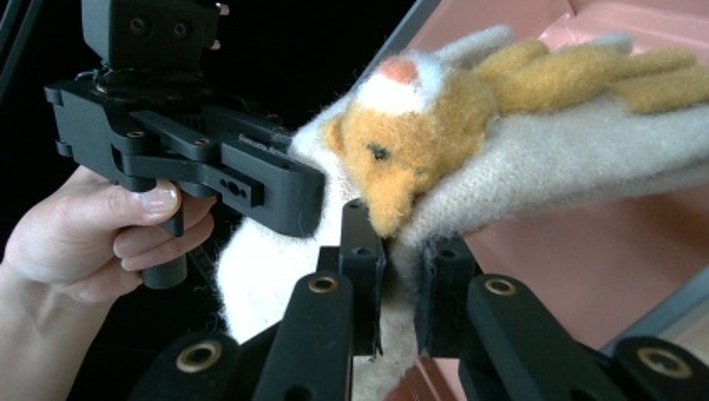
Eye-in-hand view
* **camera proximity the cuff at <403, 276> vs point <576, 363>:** point <576, 363>
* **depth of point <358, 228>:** 87 mm
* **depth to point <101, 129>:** 141 mm
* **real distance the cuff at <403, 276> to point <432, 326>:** 14 mm
